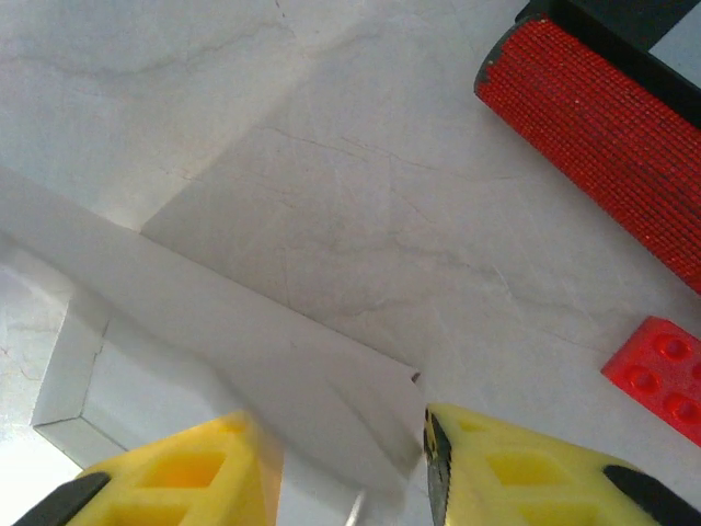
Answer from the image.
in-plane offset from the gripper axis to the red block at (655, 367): Right 115 mm / down 33 mm.
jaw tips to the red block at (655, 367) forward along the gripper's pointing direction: 60 mm.
